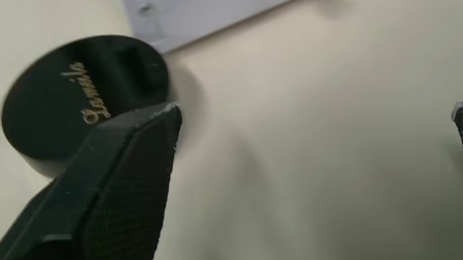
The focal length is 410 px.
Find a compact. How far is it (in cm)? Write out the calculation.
Position in the image: (83, 102)
Endpoints: (6, 136), (153, 50)
Size in the image = √((153 − 6)² + (136 − 50)²) = 170 px
True size ≈ 5.5 cm
Depth = focal length × true size ÷ size in the image = 410 × 5.5 ÷ 170 = 13.3 cm
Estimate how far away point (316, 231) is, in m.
0.125
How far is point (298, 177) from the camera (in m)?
0.137
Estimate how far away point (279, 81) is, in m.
0.167
